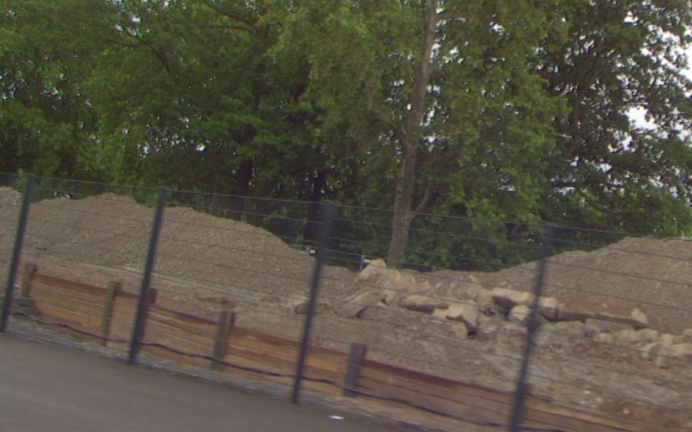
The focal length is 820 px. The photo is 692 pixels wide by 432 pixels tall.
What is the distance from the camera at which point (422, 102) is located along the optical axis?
36663 millimetres

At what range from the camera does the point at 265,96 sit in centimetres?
4413

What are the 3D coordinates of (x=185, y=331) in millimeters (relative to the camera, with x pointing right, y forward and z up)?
(-2695, 14503, -1927)

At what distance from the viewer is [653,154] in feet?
147

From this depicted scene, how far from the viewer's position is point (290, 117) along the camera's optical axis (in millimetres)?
46790

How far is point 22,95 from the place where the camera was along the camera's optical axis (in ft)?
274

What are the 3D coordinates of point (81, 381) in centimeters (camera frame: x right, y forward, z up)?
(-257, 847, -159)

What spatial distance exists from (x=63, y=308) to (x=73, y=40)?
1195 inches

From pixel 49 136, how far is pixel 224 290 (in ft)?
186

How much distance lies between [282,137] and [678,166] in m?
19.8

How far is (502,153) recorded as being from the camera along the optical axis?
34665 millimetres

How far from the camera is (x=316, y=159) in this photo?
41073mm

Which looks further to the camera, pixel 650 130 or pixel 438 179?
pixel 650 130

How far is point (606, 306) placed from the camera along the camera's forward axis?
22.2 m

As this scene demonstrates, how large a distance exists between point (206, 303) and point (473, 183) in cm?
1327

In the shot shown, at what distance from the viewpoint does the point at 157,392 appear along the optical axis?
8439mm

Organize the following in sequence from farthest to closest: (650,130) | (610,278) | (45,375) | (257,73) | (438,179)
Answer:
1. (257,73)
2. (650,130)
3. (438,179)
4. (610,278)
5. (45,375)

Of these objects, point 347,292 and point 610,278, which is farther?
point 347,292

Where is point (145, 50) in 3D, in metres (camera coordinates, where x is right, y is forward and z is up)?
(-9.25, 41.56, 7.50)

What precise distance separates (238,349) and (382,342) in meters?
9.86

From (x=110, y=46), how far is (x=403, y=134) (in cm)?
1764

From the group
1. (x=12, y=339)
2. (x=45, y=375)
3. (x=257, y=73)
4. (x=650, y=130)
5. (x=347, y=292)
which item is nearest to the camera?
(x=45, y=375)

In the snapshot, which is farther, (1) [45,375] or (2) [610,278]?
(2) [610,278]
